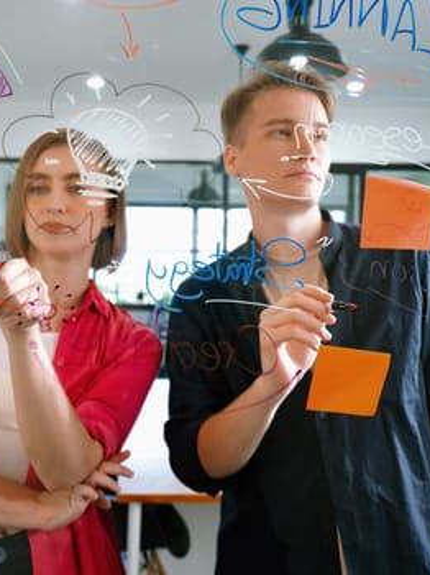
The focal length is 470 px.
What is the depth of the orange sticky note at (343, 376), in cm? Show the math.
Edges: (311, 377), (384, 386)
Actual span ≈ 8.7 cm
Apparent span = √((384 − 311)² + (386 − 377)²) = 74 px
Distance = focal length × actual span / apparent span = 470 × 8.7 / 74 = 55.3 cm
